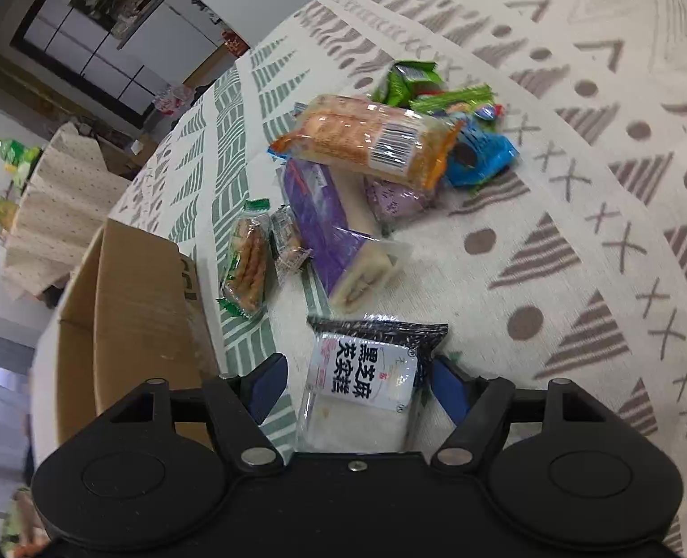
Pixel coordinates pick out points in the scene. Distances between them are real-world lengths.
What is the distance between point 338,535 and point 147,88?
3.51 meters

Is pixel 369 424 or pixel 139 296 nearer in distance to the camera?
pixel 369 424

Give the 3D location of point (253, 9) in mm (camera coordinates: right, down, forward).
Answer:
(-391, -1125, 1024)

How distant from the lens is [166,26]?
1660mm

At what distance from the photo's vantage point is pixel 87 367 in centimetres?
25.8

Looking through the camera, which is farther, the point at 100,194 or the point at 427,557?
the point at 100,194

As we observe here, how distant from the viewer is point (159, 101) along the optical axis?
1995 millimetres

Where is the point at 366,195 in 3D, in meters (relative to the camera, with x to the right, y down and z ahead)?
(0.013, -0.047, 0.182)

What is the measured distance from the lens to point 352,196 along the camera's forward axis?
177mm

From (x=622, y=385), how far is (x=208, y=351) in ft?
0.84

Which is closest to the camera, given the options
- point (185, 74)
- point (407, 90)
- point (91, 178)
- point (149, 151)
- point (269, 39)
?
point (407, 90)

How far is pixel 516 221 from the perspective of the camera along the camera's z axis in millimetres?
146

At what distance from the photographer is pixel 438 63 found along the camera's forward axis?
0.704ft

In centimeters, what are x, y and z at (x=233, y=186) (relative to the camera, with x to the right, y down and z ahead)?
(-10.7, -9.0, 30.5)

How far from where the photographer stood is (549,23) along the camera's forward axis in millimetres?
163

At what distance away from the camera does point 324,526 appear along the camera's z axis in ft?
0.13

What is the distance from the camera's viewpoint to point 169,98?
6.509ft

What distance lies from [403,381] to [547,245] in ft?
0.30

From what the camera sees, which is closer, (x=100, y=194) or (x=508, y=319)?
(x=508, y=319)

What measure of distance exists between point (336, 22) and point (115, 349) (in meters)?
0.42

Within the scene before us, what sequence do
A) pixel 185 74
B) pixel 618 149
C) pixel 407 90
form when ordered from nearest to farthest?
pixel 618 149, pixel 407 90, pixel 185 74

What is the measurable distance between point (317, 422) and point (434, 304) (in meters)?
0.08

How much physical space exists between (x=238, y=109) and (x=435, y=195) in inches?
13.17
